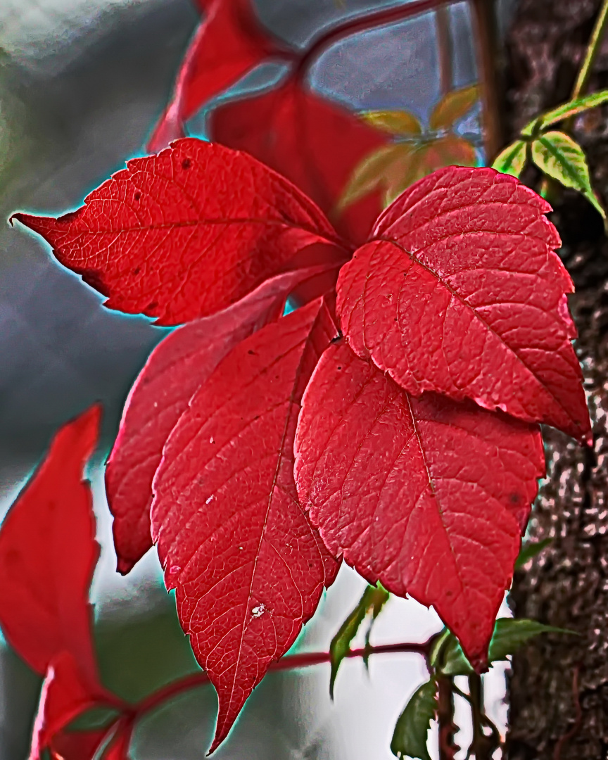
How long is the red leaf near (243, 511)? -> About 89 mm.
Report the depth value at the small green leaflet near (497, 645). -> 273 mm or so.
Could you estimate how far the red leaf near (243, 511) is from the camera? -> 228 mm or so.
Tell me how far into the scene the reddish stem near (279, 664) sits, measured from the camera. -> Depth: 317 mm.
